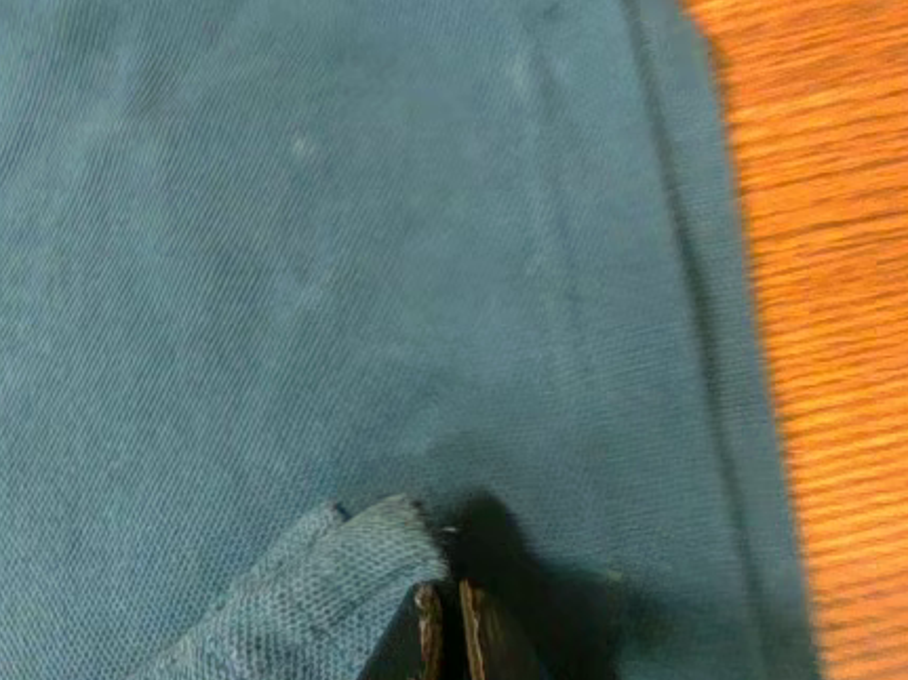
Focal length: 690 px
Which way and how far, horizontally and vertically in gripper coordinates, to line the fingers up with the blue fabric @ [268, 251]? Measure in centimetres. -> In the gripper frame, pointing the fingers straight at the blue fabric @ [268, 251] calls for a shift of 3.7 cm to the left and 3.7 cm up.
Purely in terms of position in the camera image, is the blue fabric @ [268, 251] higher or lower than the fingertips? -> The blue fabric @ [268, 251] is higher in the camera image.
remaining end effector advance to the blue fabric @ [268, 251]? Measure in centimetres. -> The blue fabric @ [268, 251] is 5.2 cm ahead.
